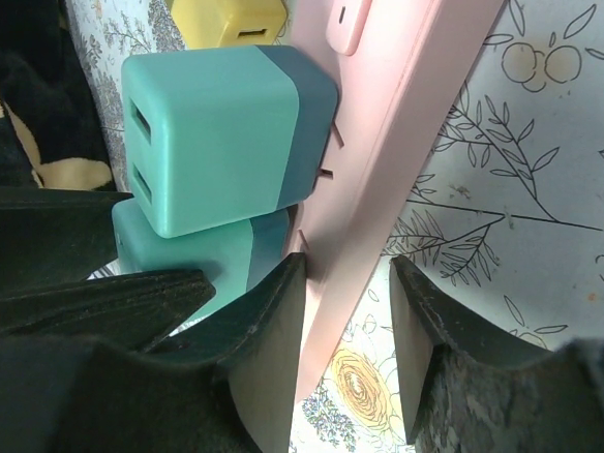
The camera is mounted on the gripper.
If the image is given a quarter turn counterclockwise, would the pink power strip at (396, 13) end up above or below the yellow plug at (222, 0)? Above.
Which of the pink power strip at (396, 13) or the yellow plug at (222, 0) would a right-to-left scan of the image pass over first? The pink power strip.
